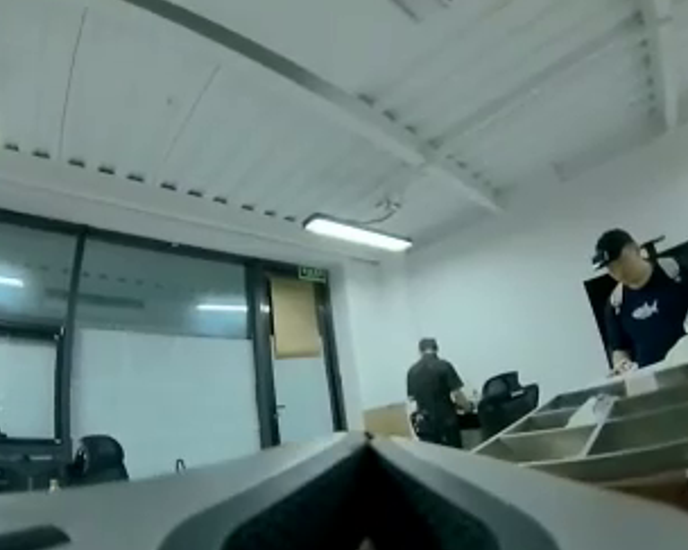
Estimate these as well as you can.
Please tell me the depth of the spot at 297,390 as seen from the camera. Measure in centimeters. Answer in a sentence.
The distance between the lens and the spot at 297,390 is 342 centimeters.
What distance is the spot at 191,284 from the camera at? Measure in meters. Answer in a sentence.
The spot at 191,284 appears at a camera distance of 3.12 meters.
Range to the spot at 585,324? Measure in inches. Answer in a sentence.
The spot at 585,324 has a depth from the camera of 104 inches.
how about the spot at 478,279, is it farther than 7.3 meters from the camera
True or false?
False
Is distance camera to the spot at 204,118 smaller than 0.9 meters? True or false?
False
